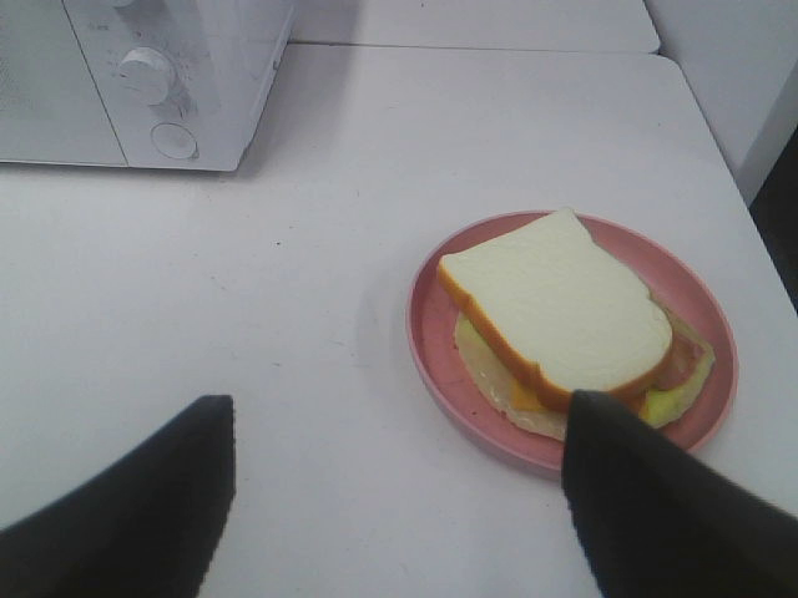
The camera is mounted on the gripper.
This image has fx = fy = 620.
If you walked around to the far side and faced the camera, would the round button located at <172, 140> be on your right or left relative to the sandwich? Right
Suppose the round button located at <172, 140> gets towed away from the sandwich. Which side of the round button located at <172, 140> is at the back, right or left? Right
